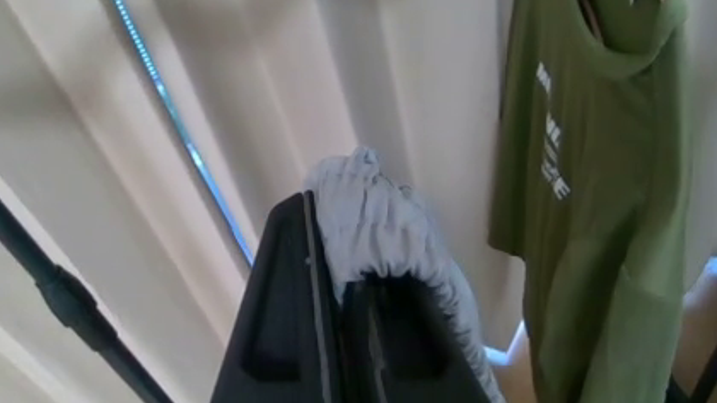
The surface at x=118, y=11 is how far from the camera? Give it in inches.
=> 20.0 inches
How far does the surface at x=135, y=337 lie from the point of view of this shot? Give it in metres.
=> 0.796 metres
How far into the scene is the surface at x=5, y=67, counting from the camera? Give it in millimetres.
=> 499 millimetres
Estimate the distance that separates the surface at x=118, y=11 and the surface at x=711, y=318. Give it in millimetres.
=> 1204 millimetres
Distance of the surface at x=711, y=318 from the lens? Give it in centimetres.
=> 117.3 centimetres
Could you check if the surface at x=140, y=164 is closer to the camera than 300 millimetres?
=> no
